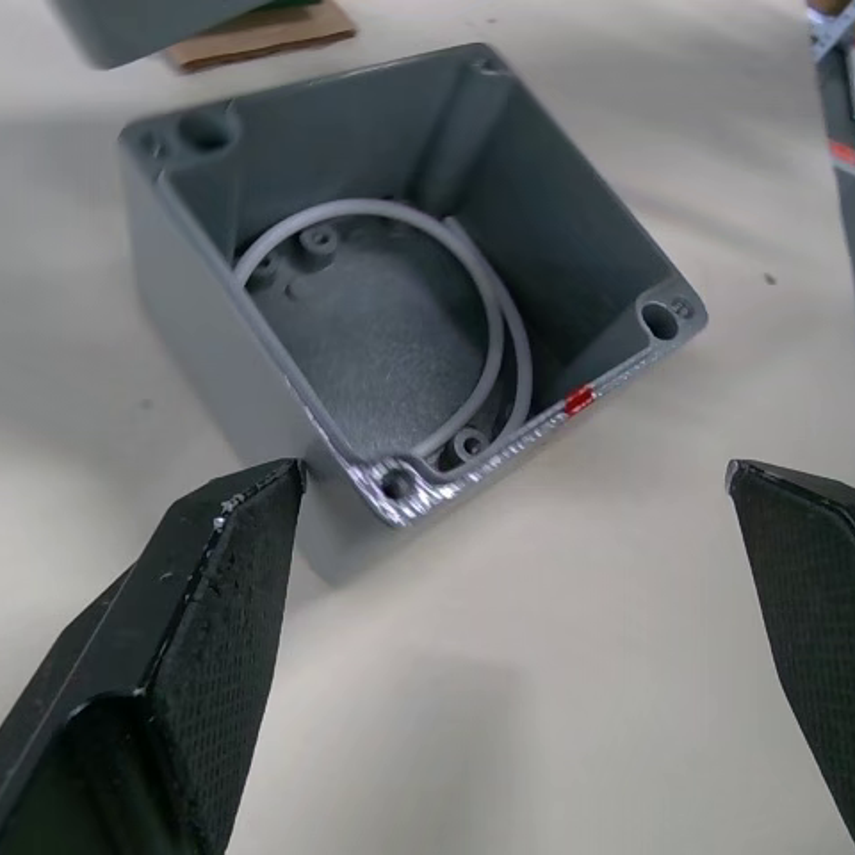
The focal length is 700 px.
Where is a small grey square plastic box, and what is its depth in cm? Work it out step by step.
Location: (333, 360)
Edges: (193, 380), (564, 138)
Span in the image = √((564 − 193)² + (380 − 138)²) = 443 px
Physical span ≈ 8.3 cm
Depth = focal length × physical span ÷ span in the image = 700 × 8.3 ÷ 443 = 13.1 cm
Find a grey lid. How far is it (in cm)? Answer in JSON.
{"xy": [143, 31], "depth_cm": 10.3}
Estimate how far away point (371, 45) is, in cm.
18.8
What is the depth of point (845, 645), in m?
0.072
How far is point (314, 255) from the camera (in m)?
0.144
